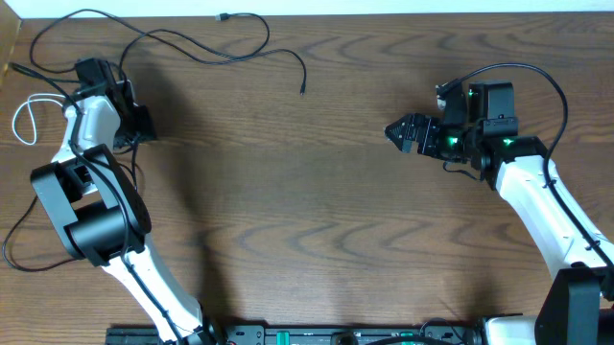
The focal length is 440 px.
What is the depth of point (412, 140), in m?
0.741
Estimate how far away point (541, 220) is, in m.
0.499
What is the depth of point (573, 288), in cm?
41.1
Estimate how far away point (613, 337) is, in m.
0.432
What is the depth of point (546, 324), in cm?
46.5
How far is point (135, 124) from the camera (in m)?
0.842
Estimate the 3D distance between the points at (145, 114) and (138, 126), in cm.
3.2
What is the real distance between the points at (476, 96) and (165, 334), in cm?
58.6
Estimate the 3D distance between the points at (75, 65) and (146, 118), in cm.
16.4
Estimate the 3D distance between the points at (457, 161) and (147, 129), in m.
0.596
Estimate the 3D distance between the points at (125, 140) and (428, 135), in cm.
57.9
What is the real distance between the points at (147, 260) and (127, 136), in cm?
34.7
